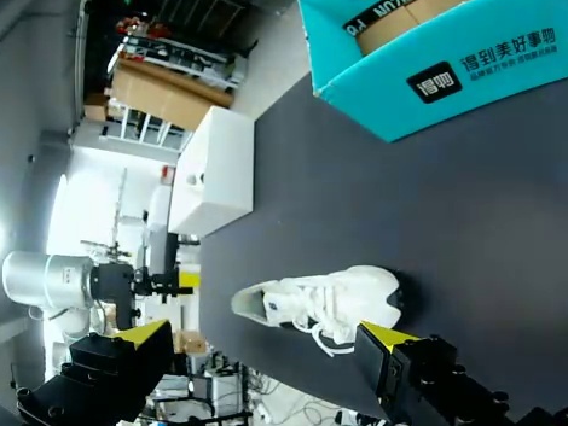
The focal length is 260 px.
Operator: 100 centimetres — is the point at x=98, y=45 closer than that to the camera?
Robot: no
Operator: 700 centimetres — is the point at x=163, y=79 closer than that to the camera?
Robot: yes
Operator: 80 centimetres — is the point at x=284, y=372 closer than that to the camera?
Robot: yes
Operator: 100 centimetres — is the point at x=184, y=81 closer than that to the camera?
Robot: no
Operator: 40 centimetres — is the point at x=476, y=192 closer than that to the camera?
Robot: yes
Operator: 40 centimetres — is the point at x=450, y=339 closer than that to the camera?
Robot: yes
